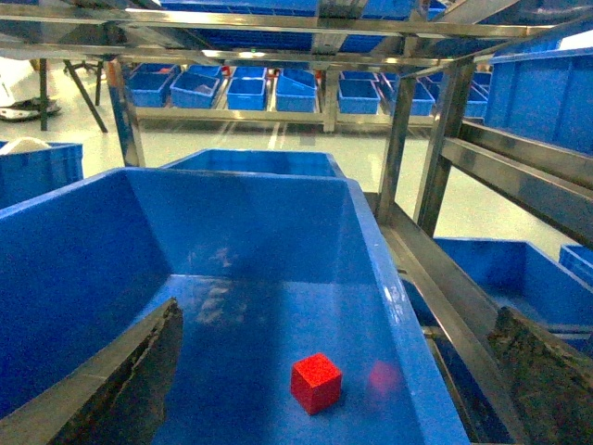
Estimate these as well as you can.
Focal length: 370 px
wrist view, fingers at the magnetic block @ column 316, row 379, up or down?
down
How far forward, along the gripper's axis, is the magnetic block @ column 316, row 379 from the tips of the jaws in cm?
about 15.4 cm
